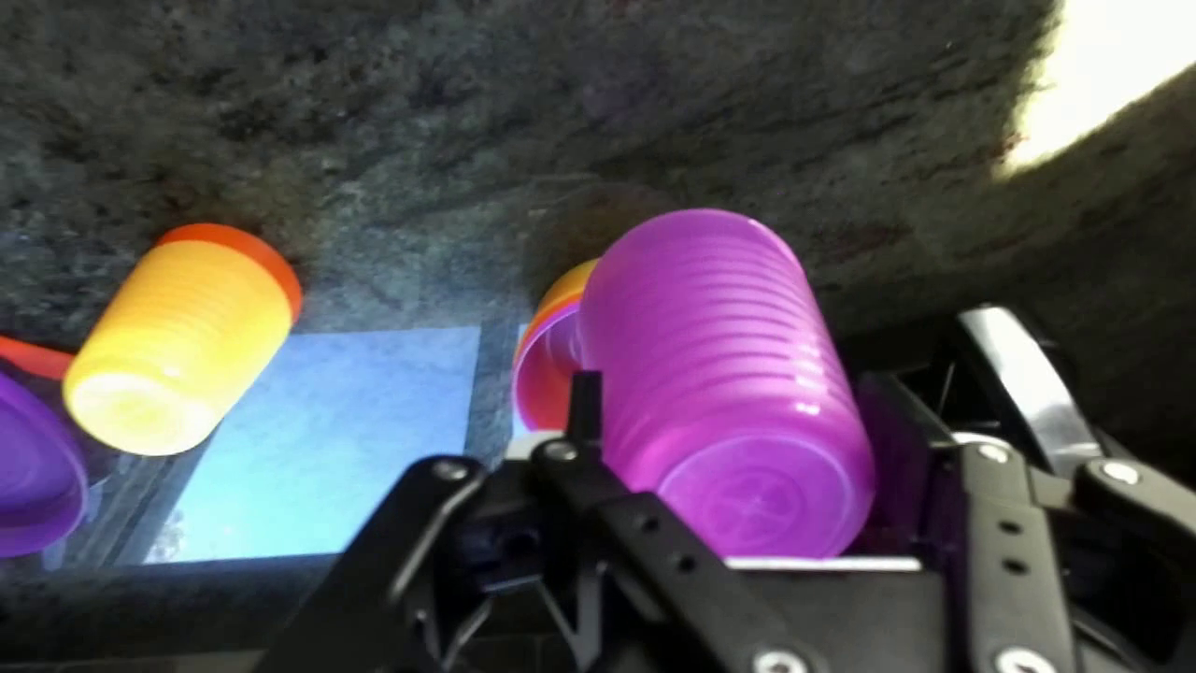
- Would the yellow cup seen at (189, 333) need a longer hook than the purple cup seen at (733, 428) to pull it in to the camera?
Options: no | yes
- yes
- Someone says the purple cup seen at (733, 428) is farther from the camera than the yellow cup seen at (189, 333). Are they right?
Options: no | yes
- no
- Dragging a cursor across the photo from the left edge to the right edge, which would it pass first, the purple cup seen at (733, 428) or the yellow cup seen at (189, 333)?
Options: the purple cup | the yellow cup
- the yellow cup
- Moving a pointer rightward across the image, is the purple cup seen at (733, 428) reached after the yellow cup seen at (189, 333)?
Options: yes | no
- yes
